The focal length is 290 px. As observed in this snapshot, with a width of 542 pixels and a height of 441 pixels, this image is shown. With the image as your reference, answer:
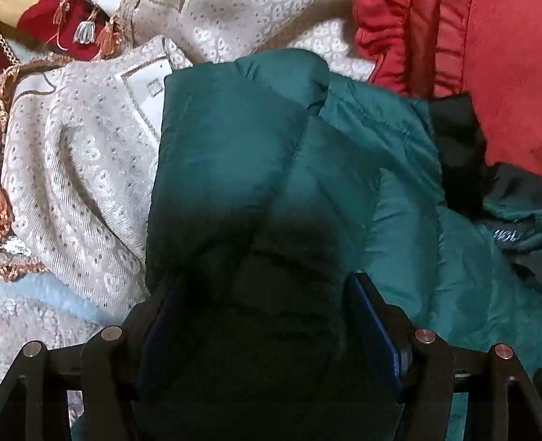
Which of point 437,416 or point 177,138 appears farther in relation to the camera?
point 177,138

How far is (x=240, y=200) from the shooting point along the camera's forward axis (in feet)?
0.351

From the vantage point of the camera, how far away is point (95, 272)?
0.114 meters

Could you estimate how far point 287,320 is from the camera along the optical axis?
0.318ft

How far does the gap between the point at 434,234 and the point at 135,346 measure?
0.148m

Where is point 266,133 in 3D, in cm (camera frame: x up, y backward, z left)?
(3.5, -11.7, 0.2)

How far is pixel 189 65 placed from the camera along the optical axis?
0.181m

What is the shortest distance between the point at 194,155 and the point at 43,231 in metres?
0.079

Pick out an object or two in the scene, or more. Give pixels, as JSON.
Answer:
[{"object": "red cushion", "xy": [531, 53]}]

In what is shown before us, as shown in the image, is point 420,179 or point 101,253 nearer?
point 101,253

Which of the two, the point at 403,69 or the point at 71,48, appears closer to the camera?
the point at 403,69

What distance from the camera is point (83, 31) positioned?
0.628 ft

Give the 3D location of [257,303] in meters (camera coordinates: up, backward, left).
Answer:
(-0.029, -0.099, 0.005)

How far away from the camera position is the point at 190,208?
0.107 m

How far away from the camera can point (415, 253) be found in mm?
129

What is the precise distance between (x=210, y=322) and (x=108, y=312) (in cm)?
5.6

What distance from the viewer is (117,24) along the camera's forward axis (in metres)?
0.177

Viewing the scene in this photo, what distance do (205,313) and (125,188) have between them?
0.073m
